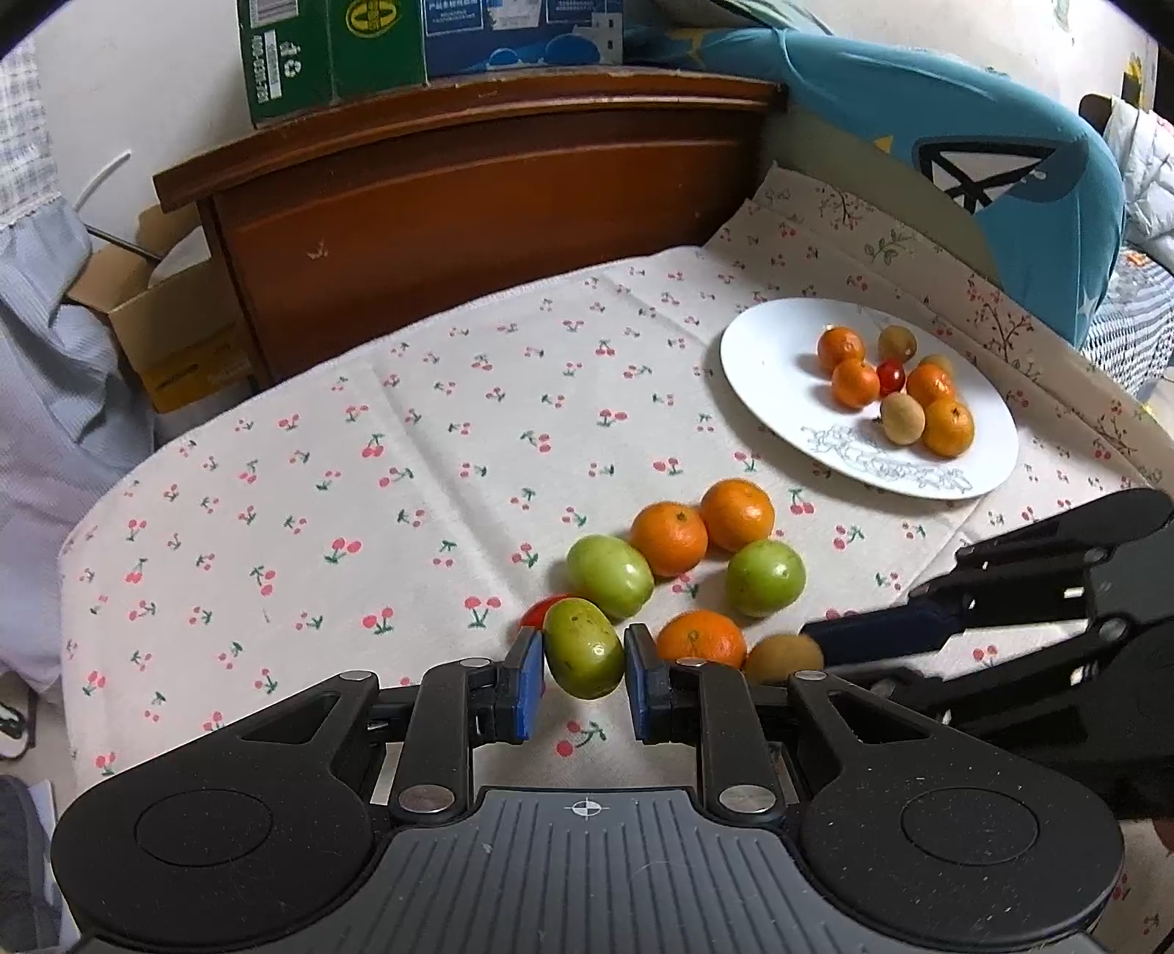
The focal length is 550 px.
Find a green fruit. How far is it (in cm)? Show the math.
Pixel: (582, 648)
Edge pixels: (564, 598), (600, 698)
Size in the image = √((600 − 564)² + (698 − 598)²) = 106 px
Physical size ≈ 3.1 cm
Distance = focal length × physical size ÷ size in the image = 550 × 3.1 ÷ 106 = 16.1 cm
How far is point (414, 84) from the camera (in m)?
0.251
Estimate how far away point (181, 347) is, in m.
0.394
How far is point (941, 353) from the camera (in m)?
0.329
